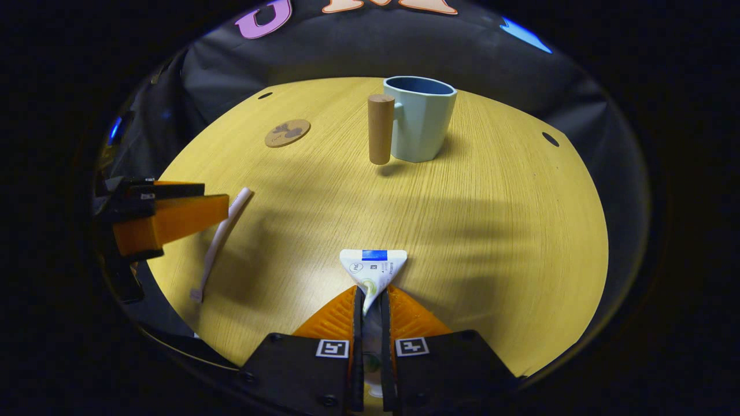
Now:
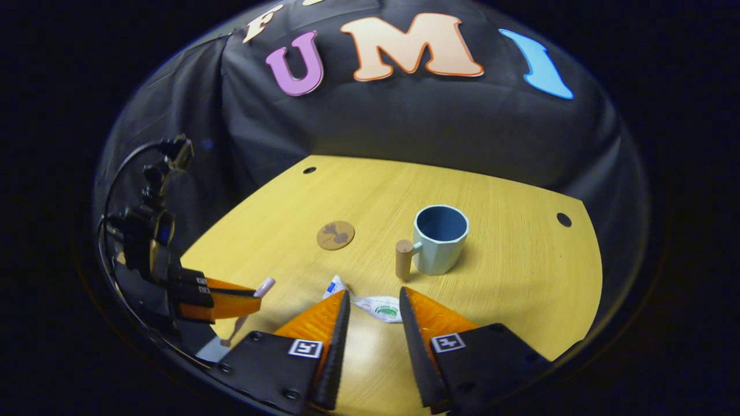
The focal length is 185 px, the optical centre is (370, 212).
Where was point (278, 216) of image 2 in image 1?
[228, 135]
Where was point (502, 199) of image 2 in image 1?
[479, 109]
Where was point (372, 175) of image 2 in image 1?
[333, 88]
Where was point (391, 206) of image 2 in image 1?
[354, 105]
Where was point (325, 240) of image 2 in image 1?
[274, 138]
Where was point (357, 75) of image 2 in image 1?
[325, 9]
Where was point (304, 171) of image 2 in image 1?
[259, 97]
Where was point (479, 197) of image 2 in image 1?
hidden
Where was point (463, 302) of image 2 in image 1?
[461, 190]
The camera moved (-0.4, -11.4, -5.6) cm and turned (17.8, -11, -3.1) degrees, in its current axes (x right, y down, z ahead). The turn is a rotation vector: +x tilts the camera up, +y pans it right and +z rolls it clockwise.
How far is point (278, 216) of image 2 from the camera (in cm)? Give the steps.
Match in image 1: (228, 135)
Lens distortion: too large to triangulate
Estimated depth ≈ 43.9 cm
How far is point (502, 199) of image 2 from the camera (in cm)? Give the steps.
Match in image 1: (479, 109)
Lens distortion: too large to triangulate
Estimated depth ≈ 37.0 cm
